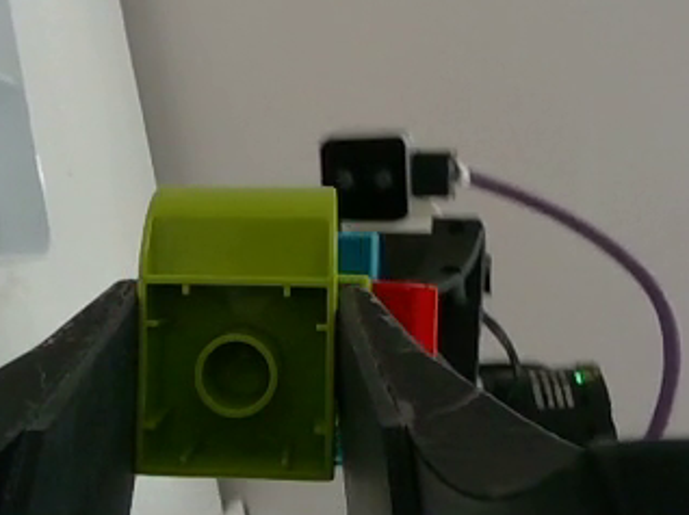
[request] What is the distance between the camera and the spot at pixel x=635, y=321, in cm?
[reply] 76.6 cm
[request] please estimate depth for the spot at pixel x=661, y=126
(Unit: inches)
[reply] 29.6 in
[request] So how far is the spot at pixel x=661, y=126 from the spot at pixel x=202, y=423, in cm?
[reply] 70.0 cm
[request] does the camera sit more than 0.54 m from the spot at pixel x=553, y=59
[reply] yes
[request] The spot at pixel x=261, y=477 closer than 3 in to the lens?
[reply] no
